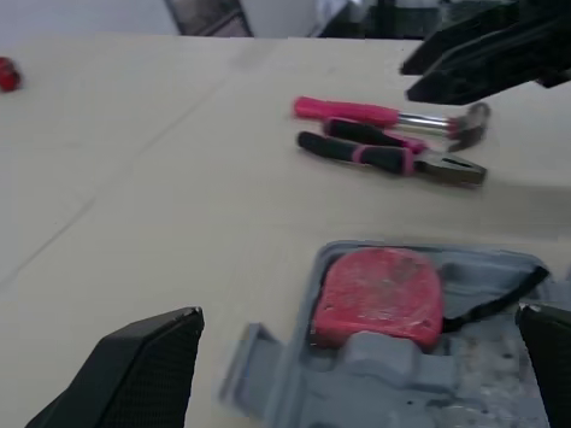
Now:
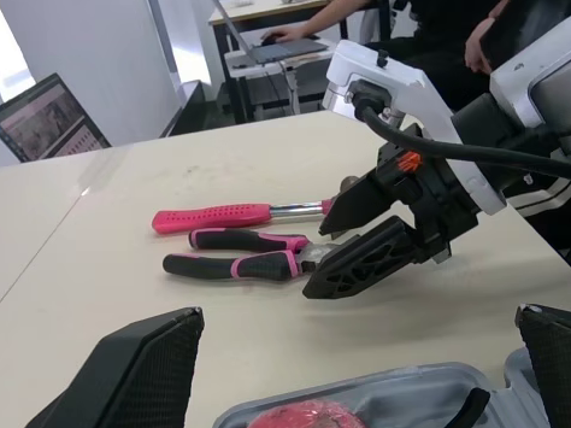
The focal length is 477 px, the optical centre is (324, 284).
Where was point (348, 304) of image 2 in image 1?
[448, 200]
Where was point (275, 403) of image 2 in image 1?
[372, 245]
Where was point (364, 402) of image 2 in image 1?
[444, 263]
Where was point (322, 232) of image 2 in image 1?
[442, 137]
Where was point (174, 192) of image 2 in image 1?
[315, 84]
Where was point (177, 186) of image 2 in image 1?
[319, 80]
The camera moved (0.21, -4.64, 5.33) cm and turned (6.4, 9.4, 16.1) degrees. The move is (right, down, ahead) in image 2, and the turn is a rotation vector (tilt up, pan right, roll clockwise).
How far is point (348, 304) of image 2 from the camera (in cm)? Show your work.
Same point in image 1: (448, 200)
Lens distortion: small
With the camera's turn undone = (448, 200) rotated by (-6.4, -9.4, -16.1) degrees = (347, 236)
Shift in y = 236 - 304 = -68 px
Pixels from centre = 236 - 284 = -48 px
Depth = (focal length * move down - pixels from centre * move ahead) / shift = (477 * (-4.64) - (-48) * 5.33) / (-68) = (-2213.28 - (-255.84)) / (-68) = -1957.44 / (-68) = 28.8 cm
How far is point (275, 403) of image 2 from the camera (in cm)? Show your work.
Same point in image 1: (372, 245)
Lens distortion: small
With the camera's turn undone = (372, 245) rotated by (-6.4, -9.4, -16.1) degrees = (289, 297)
Shift in y = 297 - 403 = -106 px
Pixels from centre = 297 - 284 = 13 px
Depth = (focal length * move down - pixels from centre * move ahead) / shift = (477 * (-4.64) - 13 * 5.33) / (-106) = (-2213.28 - 69.29) / (-106) = -2282.57 / (-106) = 21.5 cm
